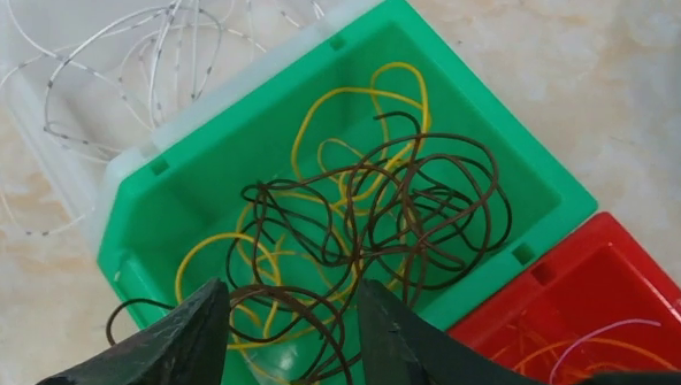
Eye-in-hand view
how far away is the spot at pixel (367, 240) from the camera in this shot 23.9 cm.
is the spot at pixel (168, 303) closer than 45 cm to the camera Yes.
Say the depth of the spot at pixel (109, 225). 21.1 cm.
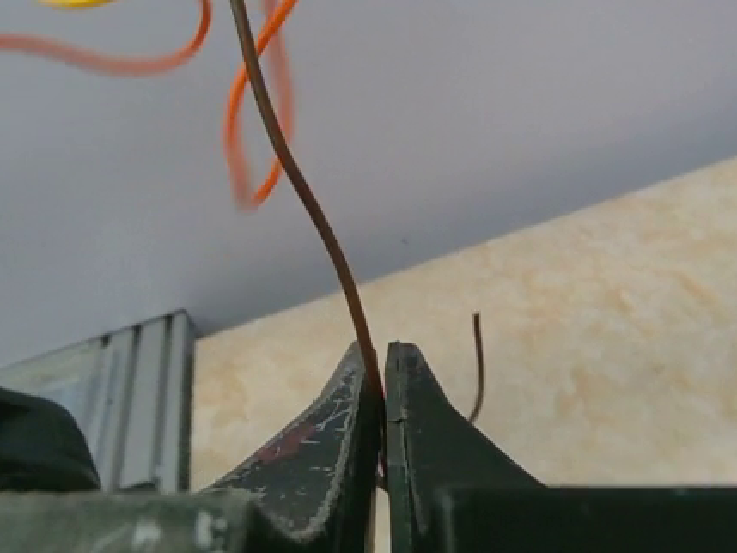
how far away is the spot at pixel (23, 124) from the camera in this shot 58.7 cm.
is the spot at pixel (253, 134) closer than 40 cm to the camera No.
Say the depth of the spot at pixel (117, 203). 63.2 cm.
